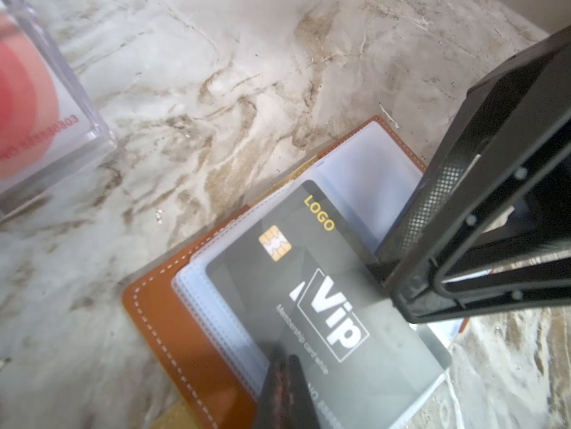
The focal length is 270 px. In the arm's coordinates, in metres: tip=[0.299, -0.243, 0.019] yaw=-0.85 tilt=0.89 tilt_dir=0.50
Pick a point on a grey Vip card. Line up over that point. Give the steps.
Grey Vip card: pixel (301, 291)
Where the gripper would land: (274, 374)
Error right in the picture ~ 0.007 m
Error up in the picture ~ 0.028 m
Picture right, in the arm's axes = (cos(yaw), sin(yaw)) = (cos(-0.85), sin(-0.85)) = (0.660, -0.751)
Picture up, in the arm's axes = (-sin(yaw), cos(yaw)) = (0.751, 0.660)
Move = error right * picture right + error up * picture up = 0.007 * (0.660, -0.751) + 0.028 * (0.751, 0.660) = (0.026, 0.013) m
Target = tip + move = (0.299, -0.243) + (0.026, 0.013) = (0.325, -0.230) m
Distance to move = sqrt(0.026**2 + 0.013**2) = 0.029 m
Lined up before moving (within 0.02 m)? 0.029 >= 0.02, so no
